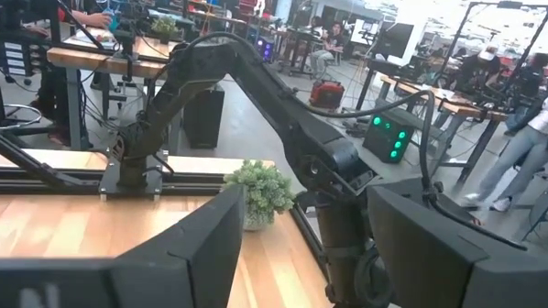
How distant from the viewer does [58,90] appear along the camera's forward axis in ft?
6.71

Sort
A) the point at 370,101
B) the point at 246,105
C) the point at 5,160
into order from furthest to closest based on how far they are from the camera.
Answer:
1. the point at 370,101
2. the point at 246,105
3. the point at 5,160

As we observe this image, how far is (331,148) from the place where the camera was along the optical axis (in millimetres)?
338

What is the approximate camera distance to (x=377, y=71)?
14.853ft

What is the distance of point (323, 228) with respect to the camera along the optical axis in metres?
0.35

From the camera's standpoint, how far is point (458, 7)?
4.04 meters

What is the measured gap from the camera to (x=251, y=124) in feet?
12.22

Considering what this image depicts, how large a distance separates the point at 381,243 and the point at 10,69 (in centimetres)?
207.6

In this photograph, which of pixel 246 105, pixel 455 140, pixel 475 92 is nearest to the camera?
pixel 475 92

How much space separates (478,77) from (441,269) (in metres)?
4.25

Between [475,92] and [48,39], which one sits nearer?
[48,39]

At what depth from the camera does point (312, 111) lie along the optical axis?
0.39 meters

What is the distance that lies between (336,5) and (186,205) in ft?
16.80

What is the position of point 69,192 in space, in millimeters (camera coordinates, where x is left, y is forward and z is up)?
(426, 613, -81)

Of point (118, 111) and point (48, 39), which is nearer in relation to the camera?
point (48, 39)

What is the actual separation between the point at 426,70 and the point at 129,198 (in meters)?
4.06

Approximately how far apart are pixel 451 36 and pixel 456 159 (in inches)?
62.82

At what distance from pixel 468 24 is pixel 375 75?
141.4 centimetres

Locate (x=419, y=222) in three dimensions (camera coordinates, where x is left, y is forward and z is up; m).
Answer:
(-0.037, 0.076, -0.017)

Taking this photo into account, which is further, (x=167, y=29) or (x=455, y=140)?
(x=455, y=140)

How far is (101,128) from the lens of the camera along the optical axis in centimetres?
251.3

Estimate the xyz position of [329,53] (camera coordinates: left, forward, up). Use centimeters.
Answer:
(-97.4, 523.3, 176.2)

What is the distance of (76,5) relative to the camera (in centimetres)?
187.8
